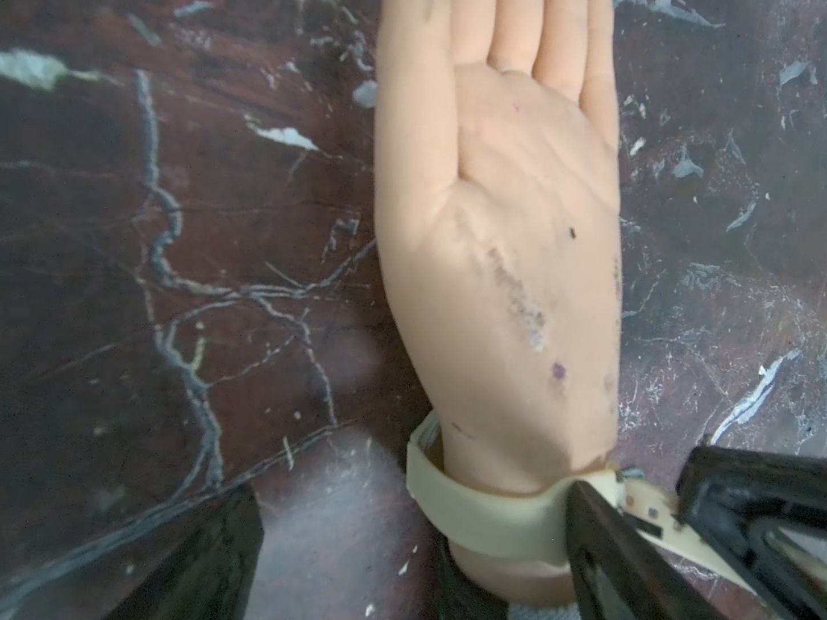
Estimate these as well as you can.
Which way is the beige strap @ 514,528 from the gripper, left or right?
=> The beige strap @ 514,528? right.
